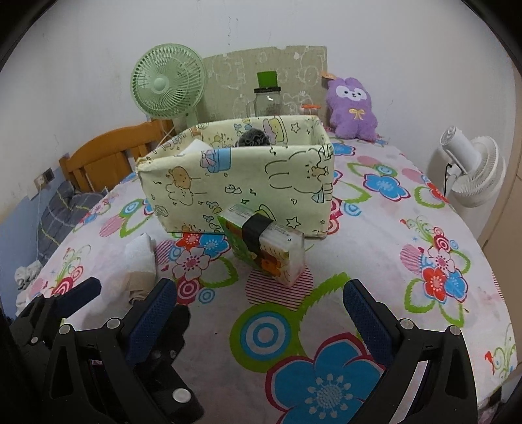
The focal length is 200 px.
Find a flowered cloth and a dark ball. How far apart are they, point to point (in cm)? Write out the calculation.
Flowered cloth: at (408, 261), depth ~ 15.8 cm
Dark ball: at (253, 139), depth ~ 22.8 cm
Gap in the image plane ~ 20.9 cm
Depth gap = 22.8 - 15.8 = 7.0 cm
Total distance = sqrt(gap in the image plane**2 + depth gap**2) = sqrt(20.9**2 + 7.0**2) = 22.0 cm
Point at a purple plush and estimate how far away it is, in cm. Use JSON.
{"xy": [352, 108], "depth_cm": 42.1}
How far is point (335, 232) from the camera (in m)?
0.205
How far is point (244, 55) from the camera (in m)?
0.464
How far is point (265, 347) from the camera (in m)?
0.124
